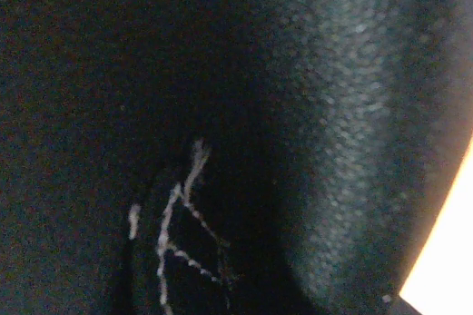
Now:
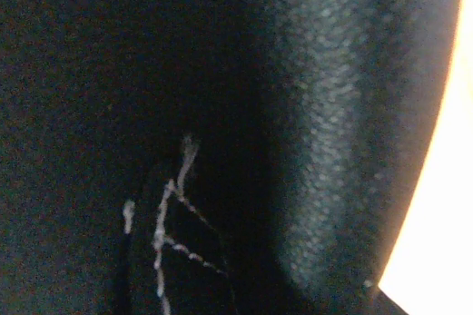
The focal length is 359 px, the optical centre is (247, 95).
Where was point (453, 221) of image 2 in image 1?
[446, 244]
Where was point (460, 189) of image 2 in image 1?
[450, 211]
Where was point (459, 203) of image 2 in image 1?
[450, 225]
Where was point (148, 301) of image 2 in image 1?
on the gripper
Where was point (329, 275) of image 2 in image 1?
on the gripper
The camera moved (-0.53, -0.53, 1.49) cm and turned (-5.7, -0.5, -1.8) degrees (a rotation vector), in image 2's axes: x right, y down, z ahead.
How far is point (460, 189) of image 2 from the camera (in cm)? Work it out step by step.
In image 1: (450, 211)
Lens distortion: small
Without the rotation = (450, 211) rotated by (5.7, 0.5, 1.8) degrees = (445, 179)
Parallax in x = 445 - 460 = -15 px
Pixels from centre = 445 - 247 = 198 px
Depth = (focal length * move right - pixels from centre * move ahead) / parallax = (359 * (-0.53) - 198 * 1.49) / (-15) = (-190.27 - 295.02) / (-15) = -485.29 / (-15) = 32.4 cm
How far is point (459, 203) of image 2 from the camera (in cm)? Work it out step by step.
In image 1: (450, 225)
Lens distortion: small
Without the rotation = (450, 225) rotated by (5.7, 0.5, 1.8) degrees = (444, 193)
Parallax in x = 444 - 459 = -15 px
Pixels from centre = 444 - 247 = 197 px
Depth = (focal length * move right - pixels from centre * move ahead) / parallax = (359 * (-0.53) - 197 * 1.49) / (-15) = (-190.27 - 293.53) / (-15) = -483.8 / (-15) = 32.3 cm
